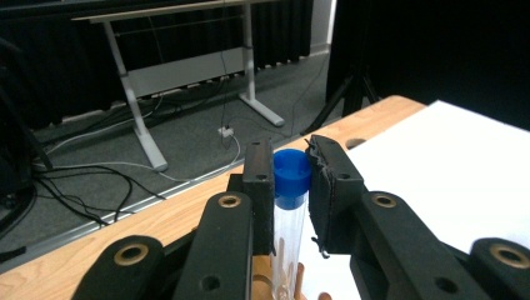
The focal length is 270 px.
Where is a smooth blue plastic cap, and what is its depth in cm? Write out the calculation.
Pixel: (291, 163)
Edges: (292, 149), (292, 196)
Size in the image = 196 - 149 = 47 px
Real size ≈ 1.6 cm
Distance from the camera = focal length · real size / size in the image = 270 · 1.6 / 47 = 9.2 cm
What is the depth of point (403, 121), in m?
0.527
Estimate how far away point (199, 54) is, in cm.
197.2
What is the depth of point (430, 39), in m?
1.088
